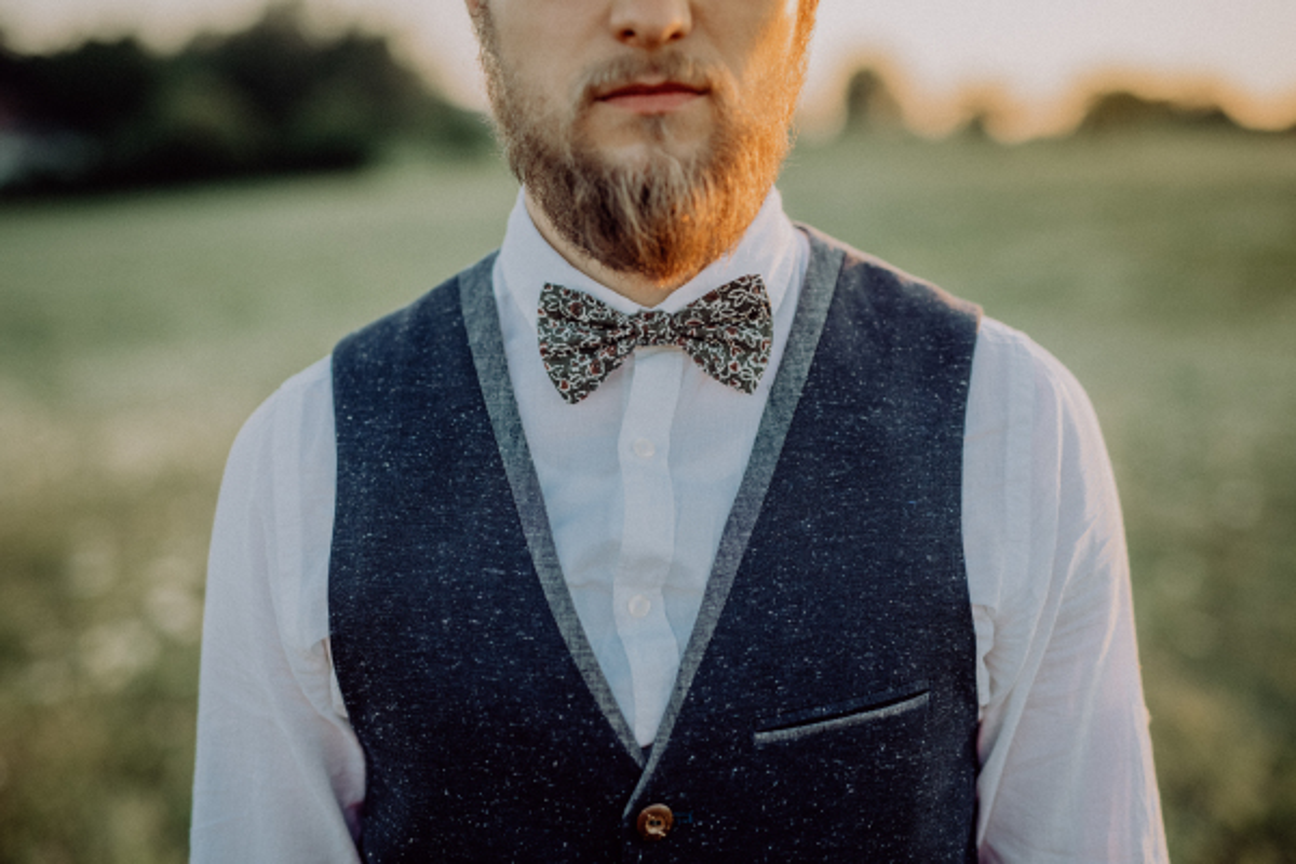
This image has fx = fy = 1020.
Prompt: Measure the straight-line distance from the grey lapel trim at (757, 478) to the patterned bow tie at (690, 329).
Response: about 87 mm

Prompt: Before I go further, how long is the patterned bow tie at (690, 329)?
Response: about 122 mm

